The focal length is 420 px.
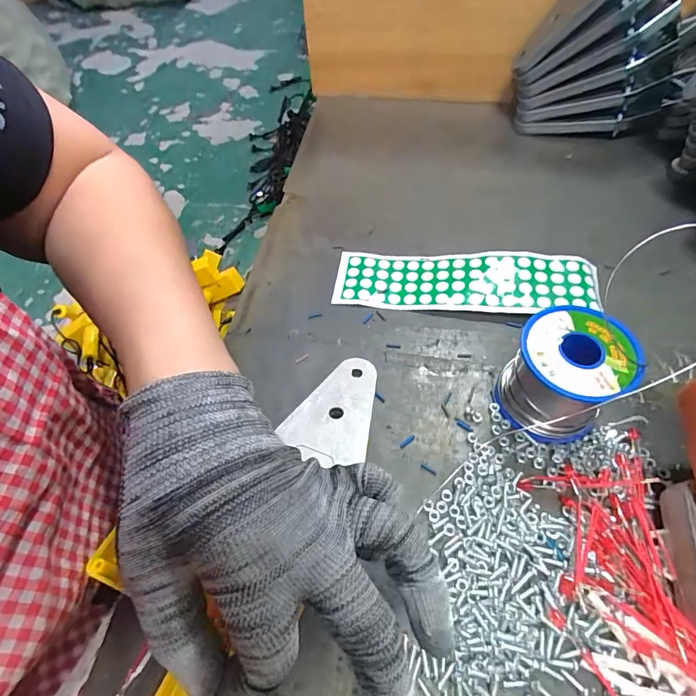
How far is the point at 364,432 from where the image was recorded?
0.274 m

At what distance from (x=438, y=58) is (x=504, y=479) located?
491 mm

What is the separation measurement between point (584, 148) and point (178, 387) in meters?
0.513

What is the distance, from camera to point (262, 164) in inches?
73.62

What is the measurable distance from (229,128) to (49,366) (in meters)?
2.379

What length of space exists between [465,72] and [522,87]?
3.96 inches

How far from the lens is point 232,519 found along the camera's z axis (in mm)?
146

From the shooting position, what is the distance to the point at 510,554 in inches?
9.44

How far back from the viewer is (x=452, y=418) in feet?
0.954

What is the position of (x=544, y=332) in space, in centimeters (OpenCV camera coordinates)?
(11.8, -0.9, 25.4)

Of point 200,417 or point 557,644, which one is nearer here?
point 200,417

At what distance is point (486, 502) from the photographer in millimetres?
255

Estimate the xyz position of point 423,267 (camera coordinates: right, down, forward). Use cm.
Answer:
(6.7, -7.1, 37.1)

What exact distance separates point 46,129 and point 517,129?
473 millimetres

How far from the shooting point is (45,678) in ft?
0.805

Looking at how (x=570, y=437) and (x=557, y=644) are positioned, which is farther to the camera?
(x=570, y=437)

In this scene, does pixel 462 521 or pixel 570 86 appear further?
pixel 570 86

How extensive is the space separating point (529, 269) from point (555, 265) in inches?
0.90

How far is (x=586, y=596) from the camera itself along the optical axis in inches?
8.84

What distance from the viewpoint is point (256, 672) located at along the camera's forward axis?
146 mm

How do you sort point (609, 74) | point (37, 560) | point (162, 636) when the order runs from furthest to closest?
point (609, 74), point (37, 560), point (162, 636)

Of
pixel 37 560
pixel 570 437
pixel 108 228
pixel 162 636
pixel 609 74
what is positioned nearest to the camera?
pixel 162 636

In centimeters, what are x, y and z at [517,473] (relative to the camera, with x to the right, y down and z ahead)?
(10.7, 7.9, 26.6)
